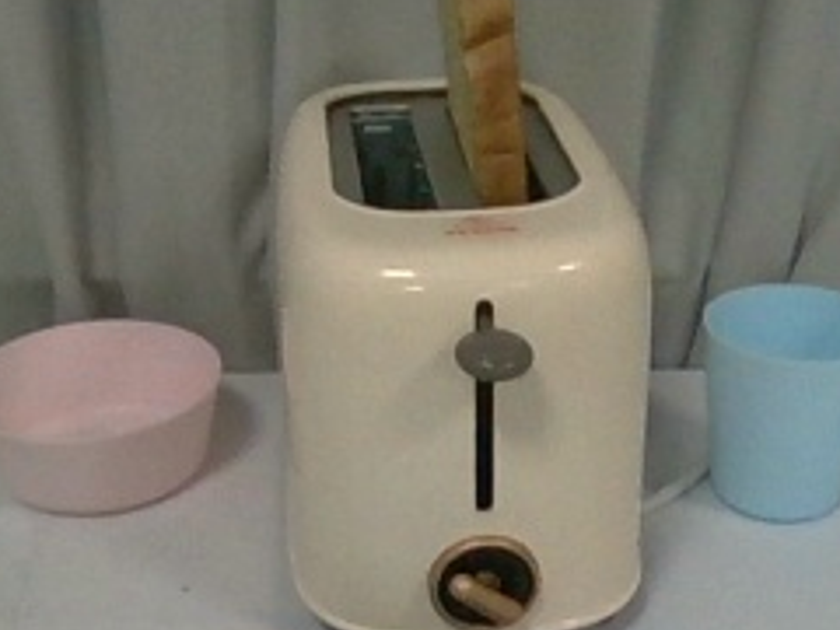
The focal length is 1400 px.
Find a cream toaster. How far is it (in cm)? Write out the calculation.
Location: (463, 337)
Opposite edges: (281, 364), (645, 364)
Size in the image = 645 − 281 = 364 px
Real size ≈ 12.5 cm
Depth = focal length × real size / size in the image = 1400 × 12.5 / 364 = 48.1 cm
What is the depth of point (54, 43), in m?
0.605
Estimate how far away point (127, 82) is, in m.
0.612
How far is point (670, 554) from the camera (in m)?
0.578
